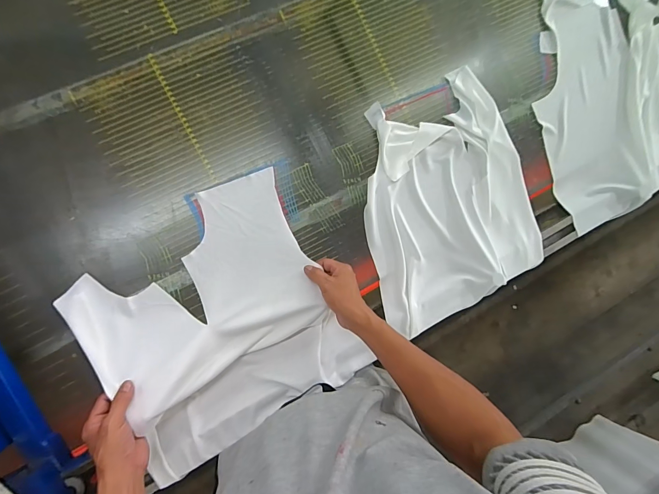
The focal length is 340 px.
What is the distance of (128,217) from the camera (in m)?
0.586

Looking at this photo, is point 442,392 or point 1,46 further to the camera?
point 1,46

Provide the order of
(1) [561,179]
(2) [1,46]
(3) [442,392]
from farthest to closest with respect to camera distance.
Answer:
(1) [561,179]
(2) [1,46]
(3) [442,392]

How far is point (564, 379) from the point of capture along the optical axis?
1572 mm

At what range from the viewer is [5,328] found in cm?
55.0

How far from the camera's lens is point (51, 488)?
0.484 meters

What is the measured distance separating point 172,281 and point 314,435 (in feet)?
1.226

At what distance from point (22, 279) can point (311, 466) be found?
554 mm

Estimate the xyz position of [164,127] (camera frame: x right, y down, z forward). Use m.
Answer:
(-0.288, -0.209, 0.597)

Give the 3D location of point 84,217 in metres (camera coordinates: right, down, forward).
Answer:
(-0.411, -0.049, 0.573)

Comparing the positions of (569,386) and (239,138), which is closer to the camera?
(239,138)

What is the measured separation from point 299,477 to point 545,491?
21.3cm

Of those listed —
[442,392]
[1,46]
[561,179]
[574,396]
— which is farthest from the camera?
[574,396]

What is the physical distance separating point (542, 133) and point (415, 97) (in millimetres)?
296

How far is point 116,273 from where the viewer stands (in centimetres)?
58.6

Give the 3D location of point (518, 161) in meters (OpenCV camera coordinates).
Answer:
(0.390, -0.177, 0.708)

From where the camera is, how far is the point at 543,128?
73.4 cm

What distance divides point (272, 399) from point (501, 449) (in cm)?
38.1

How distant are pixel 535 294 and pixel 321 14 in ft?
4.974

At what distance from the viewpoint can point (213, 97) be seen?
612mm

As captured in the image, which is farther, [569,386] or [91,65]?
[569,386]

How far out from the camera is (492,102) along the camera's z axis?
700mm

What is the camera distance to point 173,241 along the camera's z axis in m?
0.601
